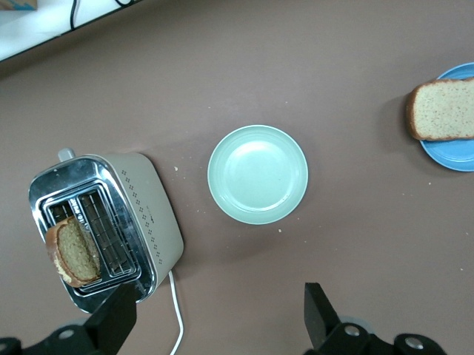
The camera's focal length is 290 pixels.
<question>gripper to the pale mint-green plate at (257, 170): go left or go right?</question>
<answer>right</answer>
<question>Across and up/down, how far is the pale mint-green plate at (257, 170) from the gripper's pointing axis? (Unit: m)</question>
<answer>right 0.046 m, up 0.046 m</answer>
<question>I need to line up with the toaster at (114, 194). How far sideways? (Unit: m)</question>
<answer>left 0.180 m</answer>
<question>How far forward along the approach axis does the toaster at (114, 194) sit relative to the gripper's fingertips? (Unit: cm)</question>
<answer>about 27.2 cm</answer>
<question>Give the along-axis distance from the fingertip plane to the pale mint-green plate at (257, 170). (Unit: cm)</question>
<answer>about 43.0 cm</answer>
